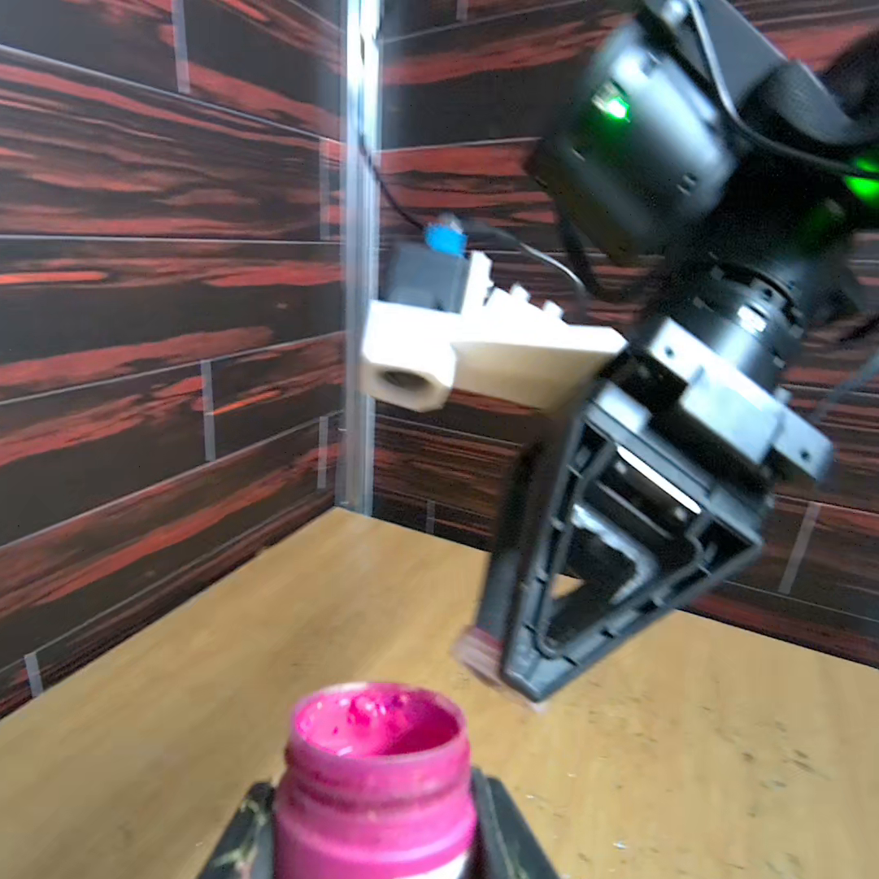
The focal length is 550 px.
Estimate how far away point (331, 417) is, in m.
0.821
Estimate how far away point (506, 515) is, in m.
0.215
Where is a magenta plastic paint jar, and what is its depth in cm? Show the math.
Position in the image: (375, 807)
Edges: (276, 828), (474, 831)
Size in pixels = √((474 − 276)² + (831 − 828)²) = 198 px
Physical size ≈ 2.8 cm
Depth = focal length × physical size ÷ size in pixels = 550 × 2.8 ÷ 198 = 7.8 cm
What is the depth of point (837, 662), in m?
0.576
